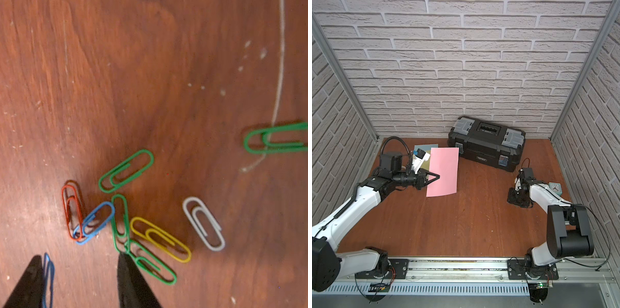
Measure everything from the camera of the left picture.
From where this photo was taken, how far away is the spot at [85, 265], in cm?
11.6 cm, roughly.
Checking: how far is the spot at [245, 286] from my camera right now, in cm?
The depth is 11.9 cm.
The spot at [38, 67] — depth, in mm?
Depth: 87 mm.
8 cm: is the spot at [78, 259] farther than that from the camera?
Yes
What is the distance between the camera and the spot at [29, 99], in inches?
About 3.6 in.
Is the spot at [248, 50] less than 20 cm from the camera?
Yes
